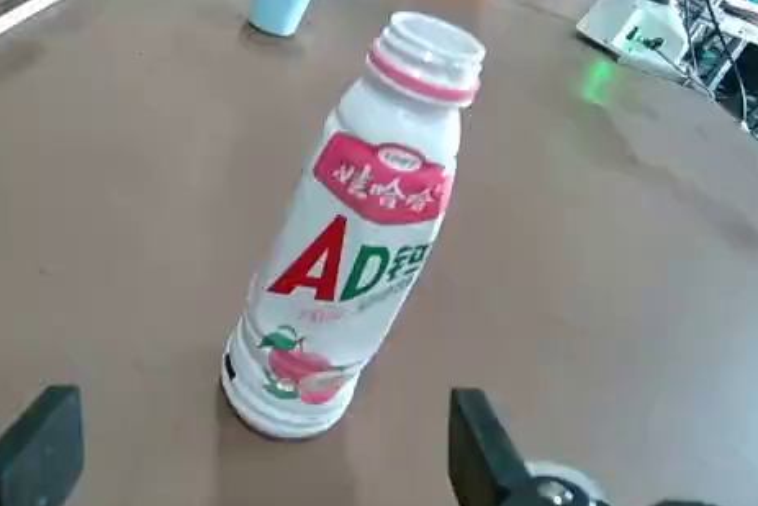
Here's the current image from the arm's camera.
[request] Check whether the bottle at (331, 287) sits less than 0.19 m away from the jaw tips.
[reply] Yes.
